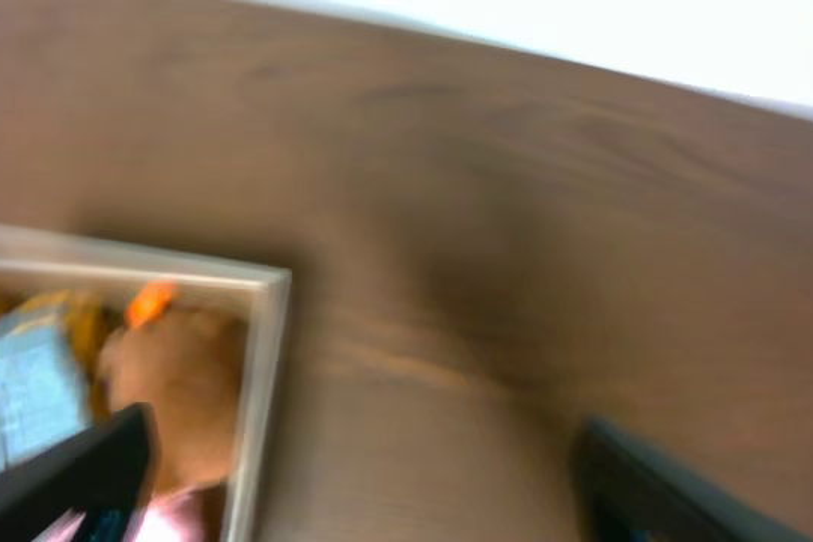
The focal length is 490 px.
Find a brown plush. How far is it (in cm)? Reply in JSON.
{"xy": [172, 362], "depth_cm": 28.4}
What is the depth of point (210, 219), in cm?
40.5
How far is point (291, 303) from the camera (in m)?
0.385
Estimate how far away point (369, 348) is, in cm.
37.7
